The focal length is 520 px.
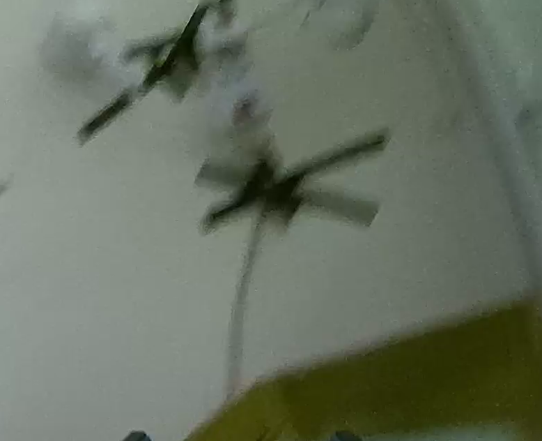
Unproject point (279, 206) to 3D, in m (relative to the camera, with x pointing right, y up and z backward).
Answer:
(0.009, 0.015, -0.581)

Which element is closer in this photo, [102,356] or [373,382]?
[373,382]

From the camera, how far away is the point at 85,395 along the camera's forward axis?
55.2 centimetres

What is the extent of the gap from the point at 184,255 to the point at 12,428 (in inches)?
12.01

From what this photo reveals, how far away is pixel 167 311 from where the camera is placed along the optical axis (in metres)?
0.566

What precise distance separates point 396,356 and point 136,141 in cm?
36.7

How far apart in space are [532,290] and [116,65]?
52.9 centimetres

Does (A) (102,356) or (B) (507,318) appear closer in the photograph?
(B) (507,318)

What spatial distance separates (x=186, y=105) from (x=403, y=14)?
296mm

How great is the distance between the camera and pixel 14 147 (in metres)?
0.571

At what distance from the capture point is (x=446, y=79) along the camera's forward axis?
0.593 meters

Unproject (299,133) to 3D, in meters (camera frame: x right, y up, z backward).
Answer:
(0.032, 0.100, -0.591)

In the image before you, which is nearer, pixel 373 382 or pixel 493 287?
pixel 373 382

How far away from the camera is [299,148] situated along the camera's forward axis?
59.0cm

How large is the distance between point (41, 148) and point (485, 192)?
1.733 ft

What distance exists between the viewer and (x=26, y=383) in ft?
1.801

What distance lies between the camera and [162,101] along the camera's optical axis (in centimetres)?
58.6

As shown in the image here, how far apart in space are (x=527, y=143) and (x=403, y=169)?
15.3 cm

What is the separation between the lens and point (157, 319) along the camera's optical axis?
564 millimetres

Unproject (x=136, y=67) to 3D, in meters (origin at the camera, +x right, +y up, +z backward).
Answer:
(-0.154, 0.186, -0.584)

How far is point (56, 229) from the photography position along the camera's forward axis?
567 millimetres
